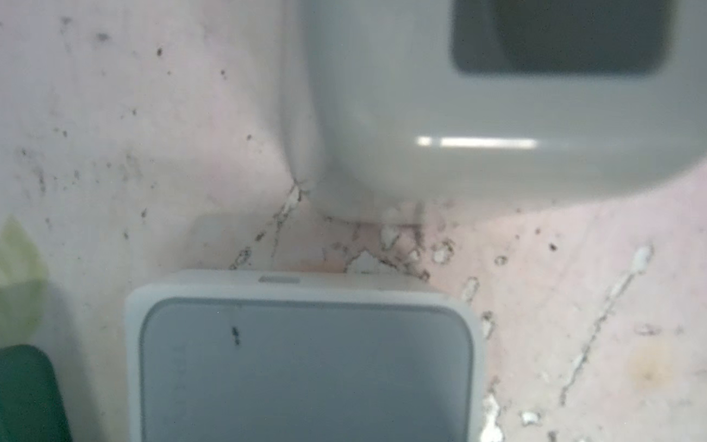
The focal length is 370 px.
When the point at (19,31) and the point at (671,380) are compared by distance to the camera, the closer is the point at (19,31).
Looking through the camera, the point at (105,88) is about 0.083 m away.
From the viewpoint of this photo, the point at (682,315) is 0.103 m away.
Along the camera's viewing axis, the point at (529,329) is 0.098 m out.
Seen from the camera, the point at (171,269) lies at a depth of 0.085 m.
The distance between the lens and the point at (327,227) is 0.090 m.
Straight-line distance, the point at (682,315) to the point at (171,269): 0.127 m.
